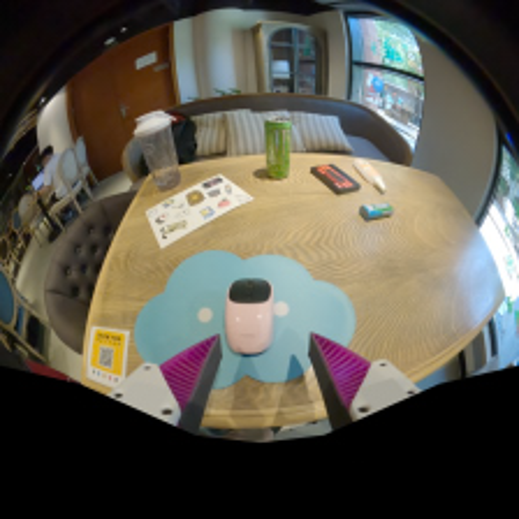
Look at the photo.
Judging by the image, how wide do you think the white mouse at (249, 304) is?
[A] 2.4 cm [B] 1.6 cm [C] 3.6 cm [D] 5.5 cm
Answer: D
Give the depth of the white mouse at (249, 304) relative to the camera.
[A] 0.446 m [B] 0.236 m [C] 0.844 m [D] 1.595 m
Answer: B
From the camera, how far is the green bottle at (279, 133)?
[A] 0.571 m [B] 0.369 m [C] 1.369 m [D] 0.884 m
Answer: B
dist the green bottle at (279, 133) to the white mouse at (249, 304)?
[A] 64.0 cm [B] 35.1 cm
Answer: B
